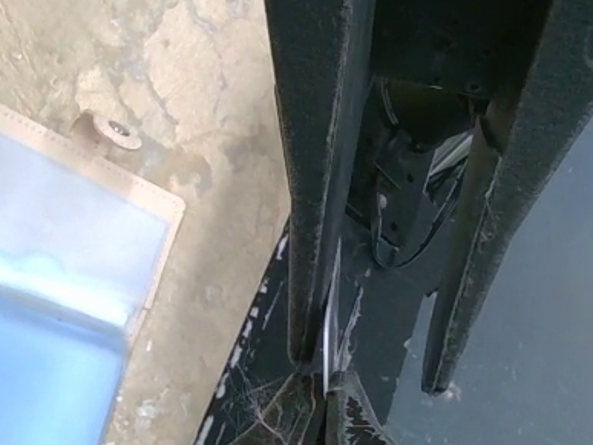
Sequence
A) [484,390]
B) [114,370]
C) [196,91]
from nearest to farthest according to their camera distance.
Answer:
[114,370]
[196,91]
[484,390]

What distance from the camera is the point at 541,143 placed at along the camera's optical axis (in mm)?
115

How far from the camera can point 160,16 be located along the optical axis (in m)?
0.36

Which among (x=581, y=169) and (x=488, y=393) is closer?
(x=488, y=393)

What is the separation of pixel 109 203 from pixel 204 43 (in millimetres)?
113

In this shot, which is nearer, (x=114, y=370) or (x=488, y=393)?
(x=114, y=370)

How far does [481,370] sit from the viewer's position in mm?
456

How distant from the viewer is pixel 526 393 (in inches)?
19.08

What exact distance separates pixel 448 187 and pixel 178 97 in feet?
0.68

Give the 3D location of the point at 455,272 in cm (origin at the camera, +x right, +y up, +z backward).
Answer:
(3.2, -1.0, -13.0)

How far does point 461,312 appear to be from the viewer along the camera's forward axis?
5.09 inches

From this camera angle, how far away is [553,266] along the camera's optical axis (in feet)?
1.78

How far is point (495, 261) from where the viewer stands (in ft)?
0.41

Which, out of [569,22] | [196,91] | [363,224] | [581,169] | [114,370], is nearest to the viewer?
[569,22]

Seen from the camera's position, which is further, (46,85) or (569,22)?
(46,85)

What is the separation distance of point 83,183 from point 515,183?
0.784 ft

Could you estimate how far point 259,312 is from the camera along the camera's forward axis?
36.2 cm

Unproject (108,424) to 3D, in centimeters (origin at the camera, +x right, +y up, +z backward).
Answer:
(-8.5, -9.1, -30.0)

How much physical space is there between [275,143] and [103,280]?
0.439 ft

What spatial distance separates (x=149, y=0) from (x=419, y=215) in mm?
213

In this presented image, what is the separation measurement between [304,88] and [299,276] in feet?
0.12

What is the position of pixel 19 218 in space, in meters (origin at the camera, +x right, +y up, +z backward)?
(-0.118, 0.001, -0.295)

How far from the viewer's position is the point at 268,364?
0.36 metres
